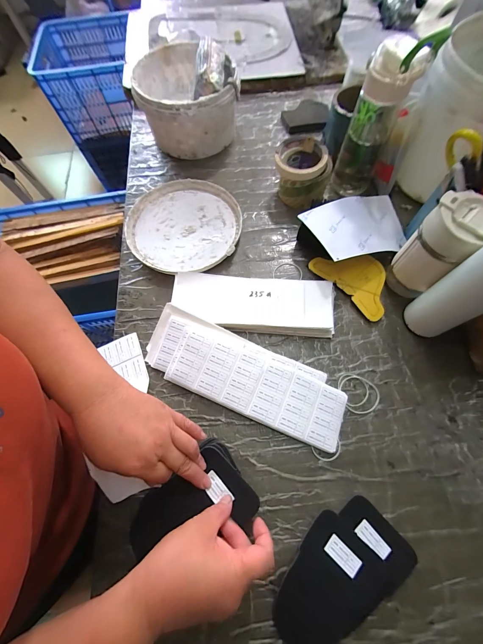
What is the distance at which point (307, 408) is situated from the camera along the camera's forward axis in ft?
1.231

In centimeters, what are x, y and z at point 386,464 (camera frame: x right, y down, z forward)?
(19.6, 19.2, 35.9)

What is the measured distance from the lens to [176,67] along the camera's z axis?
0.576m

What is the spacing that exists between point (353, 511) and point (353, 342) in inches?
8.97

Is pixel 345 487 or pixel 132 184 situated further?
pixel 132 184

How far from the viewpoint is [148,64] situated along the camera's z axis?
1.795 ft

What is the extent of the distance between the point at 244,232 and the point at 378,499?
18.32 inches

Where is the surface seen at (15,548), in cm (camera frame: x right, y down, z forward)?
(-15.7, 15.7, 18.4)

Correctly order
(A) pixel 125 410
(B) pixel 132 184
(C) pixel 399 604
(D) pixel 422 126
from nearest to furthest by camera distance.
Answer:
(A) pixel 125 410 → (C) pixel 399 604 → (D) pixel 422 126 → (B) pixel 132 184

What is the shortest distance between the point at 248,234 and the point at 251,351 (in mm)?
237

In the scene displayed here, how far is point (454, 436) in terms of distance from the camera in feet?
1.200

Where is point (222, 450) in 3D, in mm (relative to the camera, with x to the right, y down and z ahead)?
(-24, 162, 334)

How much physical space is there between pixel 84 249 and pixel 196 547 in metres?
0.755

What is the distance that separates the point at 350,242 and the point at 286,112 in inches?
16.34

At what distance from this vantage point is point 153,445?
0.268 metres

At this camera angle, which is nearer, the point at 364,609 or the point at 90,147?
the point at 364,609

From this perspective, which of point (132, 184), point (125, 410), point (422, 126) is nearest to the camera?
point (125, 410)

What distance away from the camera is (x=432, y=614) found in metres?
0.300

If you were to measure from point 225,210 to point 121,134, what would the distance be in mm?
1157

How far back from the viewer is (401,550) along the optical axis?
1.052 ft

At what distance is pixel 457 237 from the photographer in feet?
1.028

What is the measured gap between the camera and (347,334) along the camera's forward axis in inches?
16.93

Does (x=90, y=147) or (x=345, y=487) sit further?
(x=90, y=147)
